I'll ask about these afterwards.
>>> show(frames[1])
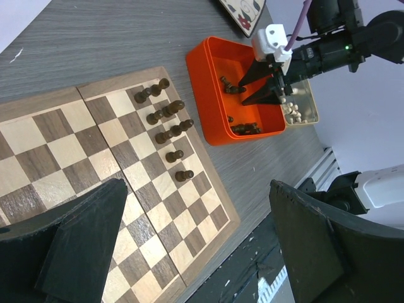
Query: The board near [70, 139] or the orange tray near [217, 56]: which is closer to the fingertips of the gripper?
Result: the board
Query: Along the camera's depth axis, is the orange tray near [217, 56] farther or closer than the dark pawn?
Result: farther
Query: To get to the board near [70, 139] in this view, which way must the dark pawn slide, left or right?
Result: left
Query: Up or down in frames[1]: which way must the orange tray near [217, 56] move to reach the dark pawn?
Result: down
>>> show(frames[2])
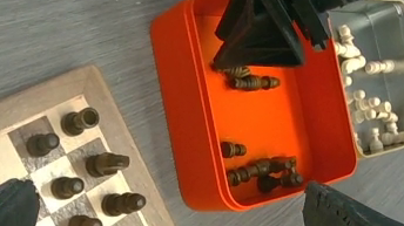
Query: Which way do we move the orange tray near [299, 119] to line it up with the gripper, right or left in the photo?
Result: left
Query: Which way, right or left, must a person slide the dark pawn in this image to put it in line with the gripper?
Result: right
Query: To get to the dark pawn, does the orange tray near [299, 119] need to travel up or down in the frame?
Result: down
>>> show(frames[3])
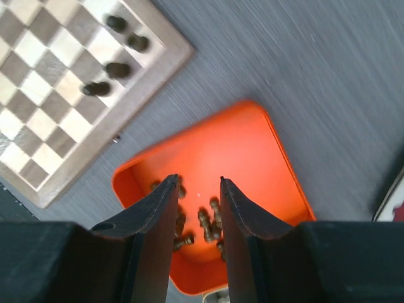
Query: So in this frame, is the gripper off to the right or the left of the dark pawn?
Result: right
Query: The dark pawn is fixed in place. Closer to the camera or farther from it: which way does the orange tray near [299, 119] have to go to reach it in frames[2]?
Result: closer
